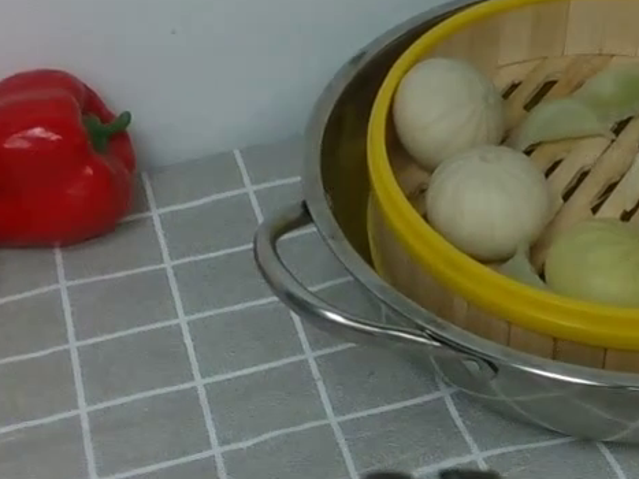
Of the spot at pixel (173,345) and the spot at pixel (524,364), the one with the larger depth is the spot at pixel (173,345).
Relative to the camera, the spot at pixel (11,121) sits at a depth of 21.3 inches.
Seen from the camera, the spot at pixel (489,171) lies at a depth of 18.5 inches.
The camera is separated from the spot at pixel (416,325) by 16.7 inches.
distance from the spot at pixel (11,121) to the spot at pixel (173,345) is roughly 4.7 inches
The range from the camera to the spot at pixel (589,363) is 17.0 inches.
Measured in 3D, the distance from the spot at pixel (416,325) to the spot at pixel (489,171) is 3.1 inches.
